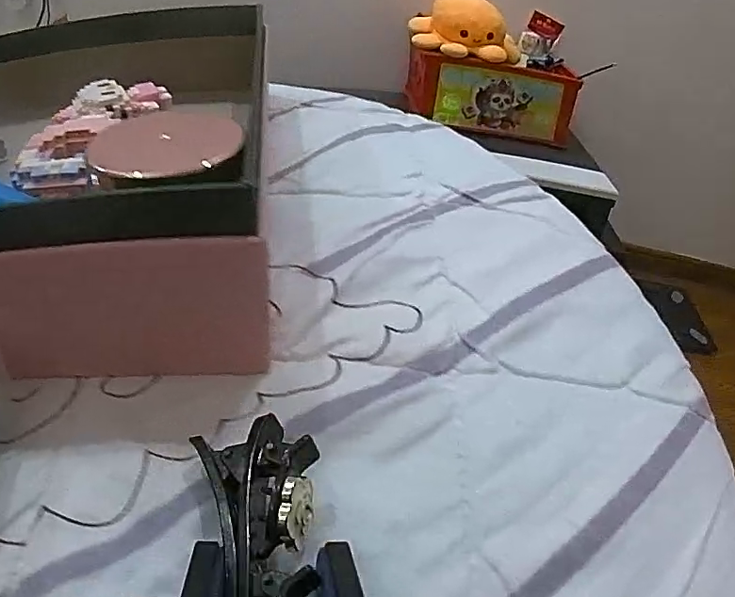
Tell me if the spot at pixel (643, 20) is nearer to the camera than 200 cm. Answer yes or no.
yes
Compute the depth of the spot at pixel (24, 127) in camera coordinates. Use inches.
Maybe 11.4 in.
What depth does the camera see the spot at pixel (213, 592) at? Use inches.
Somewhere near 3.4 in.
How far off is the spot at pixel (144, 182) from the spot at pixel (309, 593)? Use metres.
It's about 0.104 m.
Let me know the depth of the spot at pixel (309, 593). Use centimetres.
Roughly 10.7 cm.
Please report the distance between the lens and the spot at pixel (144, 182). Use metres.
About 0.136 m.
